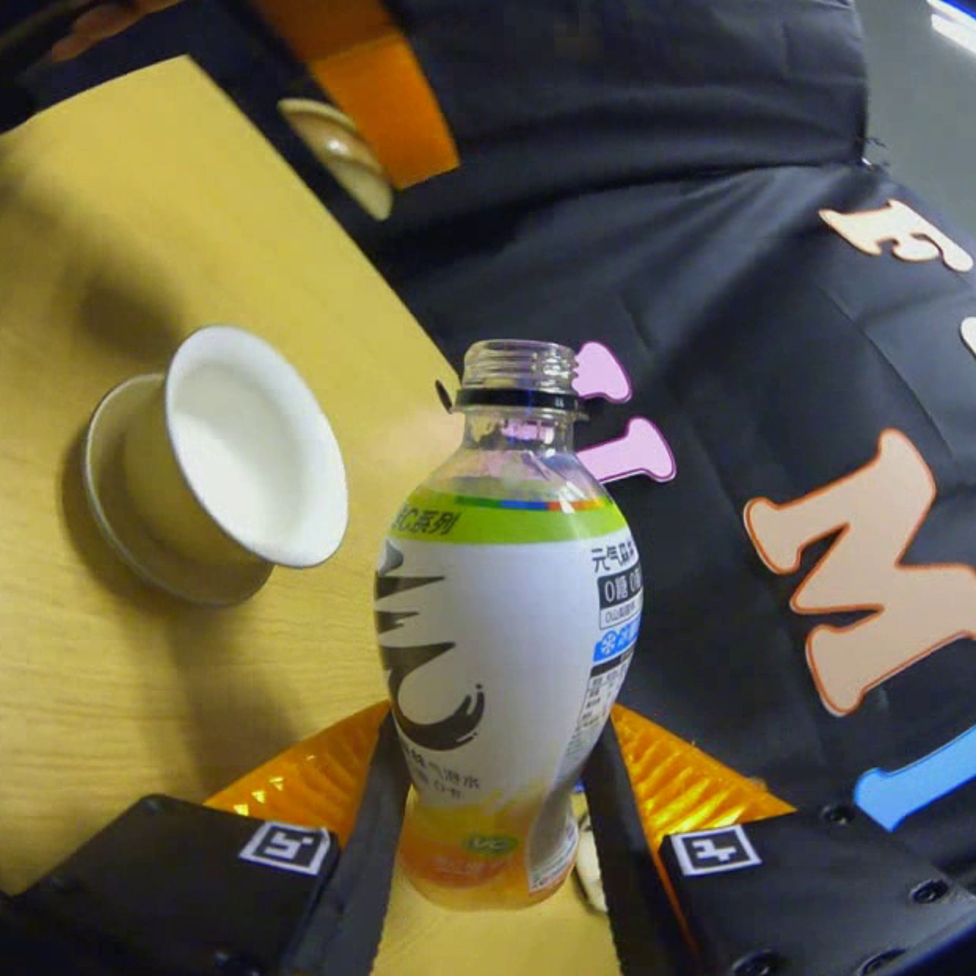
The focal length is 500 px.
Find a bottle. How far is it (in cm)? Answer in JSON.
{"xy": [507, 568], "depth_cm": 8.1}
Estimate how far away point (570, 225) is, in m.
0.828
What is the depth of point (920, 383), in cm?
58.3
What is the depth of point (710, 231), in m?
0.765
